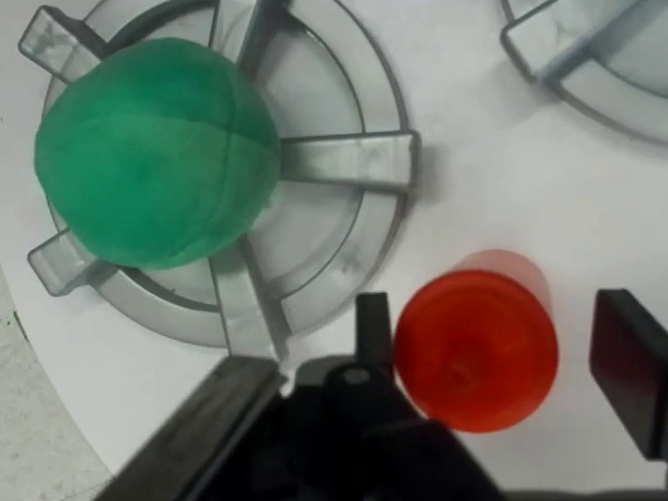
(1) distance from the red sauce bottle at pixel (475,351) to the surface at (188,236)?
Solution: Roughly 0.082m.
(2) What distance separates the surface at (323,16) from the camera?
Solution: Roughly 0.228m.
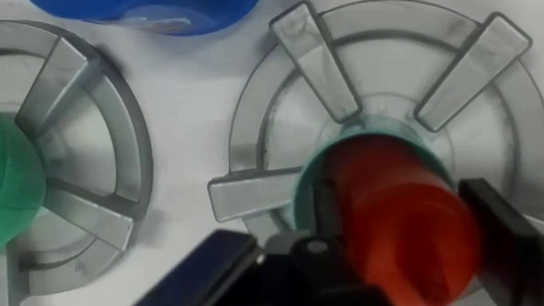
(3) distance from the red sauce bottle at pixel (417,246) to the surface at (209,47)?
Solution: Roughly 0.149m.
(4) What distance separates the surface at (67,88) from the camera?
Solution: Roughly 0.257m.
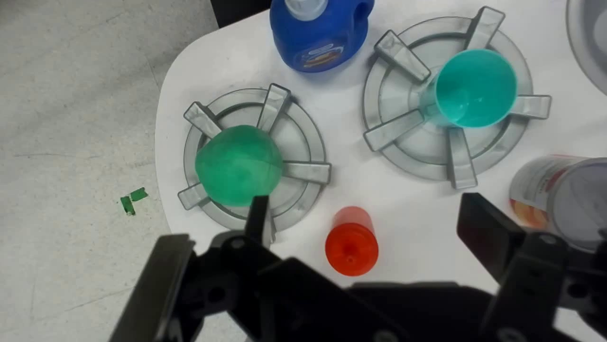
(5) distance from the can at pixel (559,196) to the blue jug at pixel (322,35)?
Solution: Roughly 0.191m.
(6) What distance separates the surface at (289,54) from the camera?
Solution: Roughly 0.249m.
